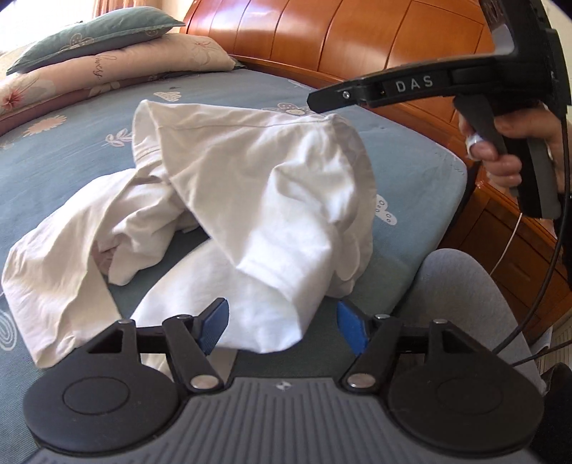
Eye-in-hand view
<question>Point to the crumpled white garment, then give the depth in millimeters.</question>
<answer>column 222, row 199, 214 millimeters</answer>
<question>Looking at this photo, would you say pixel column 216, row 50 is nearer to the camera than pixel column 404, row 197? True or false?</question>
<answer>False</answer>
<question>Where in the image do you see the blue flowered bed sheet, and how far from the camera (in millimeters)?</question>
<answer>column 64, row 142, 397 millimeters</answer>
<question>How far back is pixel column 500, row 263 relative to pixel column 295, row 356, as seen by the camera? (Unit: millimeters)</question>
<answer>330</answer>
<question>At which pixel can you see a grey-clad knee, and how far away, in millimeters?</question>
<answer>column 464, row 306, 250 millimeters</answer>
